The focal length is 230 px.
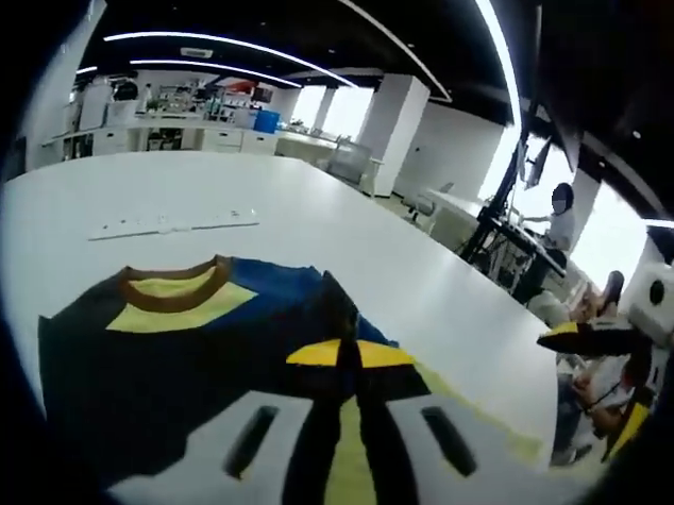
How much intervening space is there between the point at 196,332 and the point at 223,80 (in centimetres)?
747.8

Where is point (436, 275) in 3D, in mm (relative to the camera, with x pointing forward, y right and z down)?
(395, 187, 45)

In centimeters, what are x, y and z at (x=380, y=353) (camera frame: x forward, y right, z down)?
(9.4, 1.9, 4.6)

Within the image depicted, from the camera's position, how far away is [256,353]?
0.162 m

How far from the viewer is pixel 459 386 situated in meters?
0.184

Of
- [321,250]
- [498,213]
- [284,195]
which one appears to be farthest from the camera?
[498,213]

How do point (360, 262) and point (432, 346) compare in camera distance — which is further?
point (360, 262)

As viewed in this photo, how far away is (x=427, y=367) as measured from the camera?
202 millimetres

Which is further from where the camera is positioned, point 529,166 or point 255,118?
point 255,118

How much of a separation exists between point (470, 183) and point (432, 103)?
7.125 feet

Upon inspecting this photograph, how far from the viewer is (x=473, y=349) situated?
0.242 meters

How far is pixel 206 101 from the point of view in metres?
3.905

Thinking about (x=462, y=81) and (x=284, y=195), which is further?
(x=462, y=81)

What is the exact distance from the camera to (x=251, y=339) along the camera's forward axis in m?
0.171

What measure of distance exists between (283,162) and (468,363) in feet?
2.977

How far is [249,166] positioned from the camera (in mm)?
648

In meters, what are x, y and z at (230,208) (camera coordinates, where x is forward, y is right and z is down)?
(0.367, -0.193, -0.077)

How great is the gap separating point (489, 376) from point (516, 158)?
0.694m

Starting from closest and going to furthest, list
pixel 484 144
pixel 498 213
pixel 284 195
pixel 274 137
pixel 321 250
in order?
pixel 321 250 < pixel 284 195 < pixel 498 213 < pixel 274 137 < pixel 484 144

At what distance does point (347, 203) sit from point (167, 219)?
0.448 m

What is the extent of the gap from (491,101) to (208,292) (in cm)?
488.5

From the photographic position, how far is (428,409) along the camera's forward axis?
0.183 ft

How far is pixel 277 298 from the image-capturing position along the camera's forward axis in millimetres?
223
